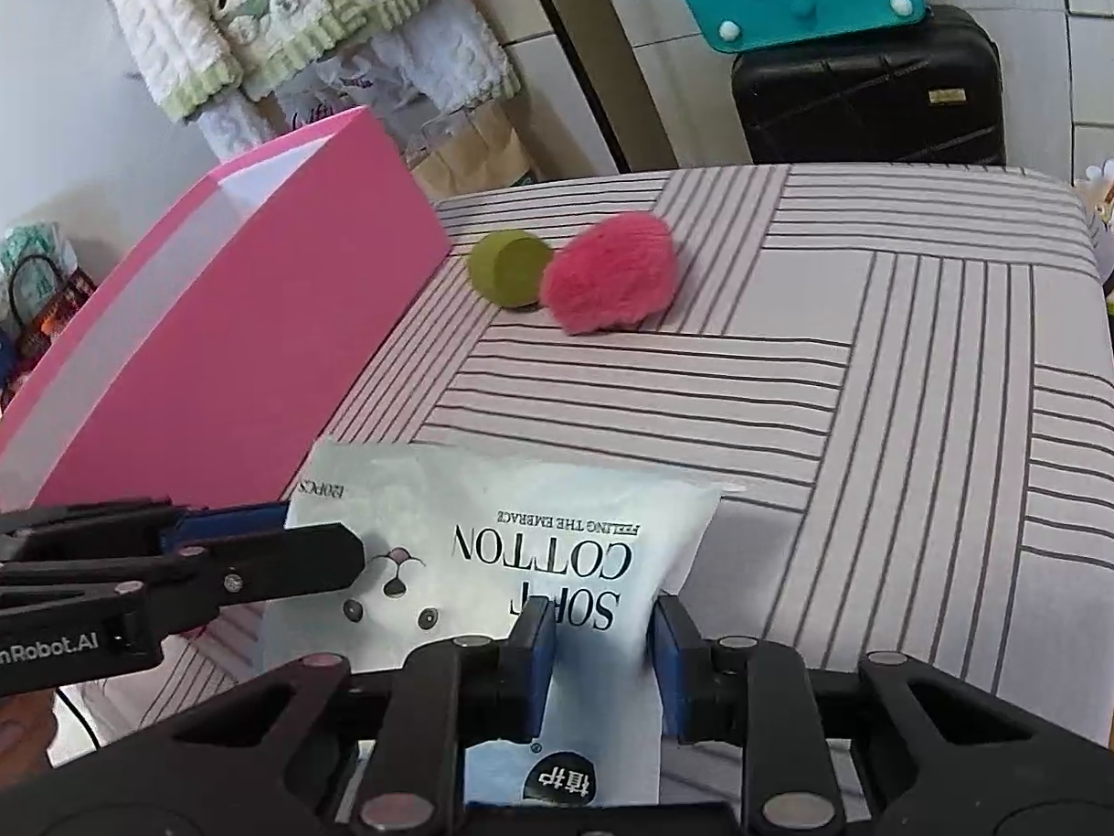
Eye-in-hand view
Which direction, right or left, would a camera pan that heads away from the striped cover at column 880, row 353?
left

To set a sponge in the same half of the image as the part of the striped cover at column 880, row 353, should the robot put it in the left or right half?
right

If a depth image from this camera shows near things brighter, would the pink fluffy toy appear brighter than the white cotton-pad packet at column 464, row 535?
no

Leaving out the nearer of the white cotton-pad packet at column 464, row 535 and the green sponge to the camera, is the green sponge the one left?
yes

Measuring distance in pixels from the image's bottom edge, which of the pink fluffy toy or the white cotton-pad packet at column 464, row 535 is farther?
the pink fluffy toy

